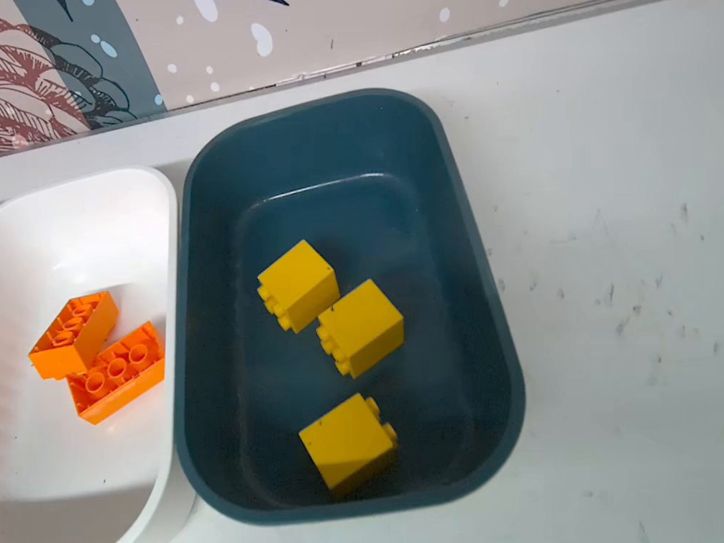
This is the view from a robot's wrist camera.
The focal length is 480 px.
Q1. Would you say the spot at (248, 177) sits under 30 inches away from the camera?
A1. yes

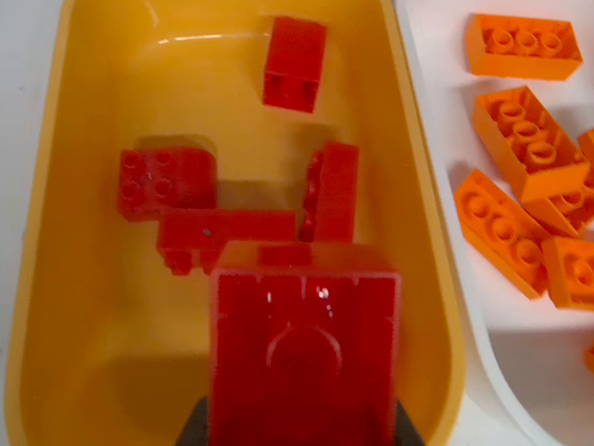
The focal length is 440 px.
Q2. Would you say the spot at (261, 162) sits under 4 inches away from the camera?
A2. no

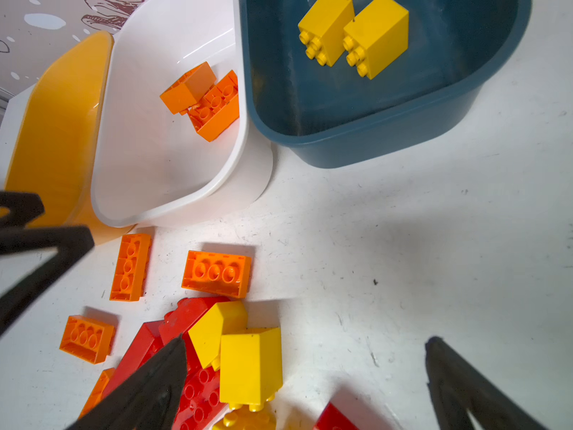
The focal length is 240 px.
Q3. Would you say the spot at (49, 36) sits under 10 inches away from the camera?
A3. no

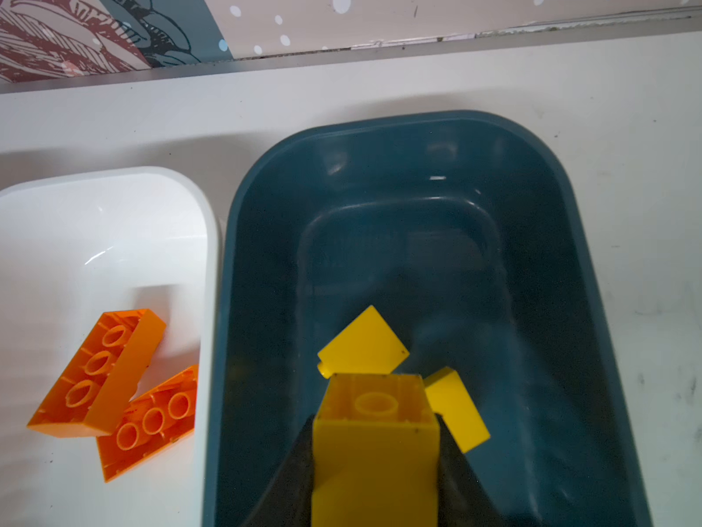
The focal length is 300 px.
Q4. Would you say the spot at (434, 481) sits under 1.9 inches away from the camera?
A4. no

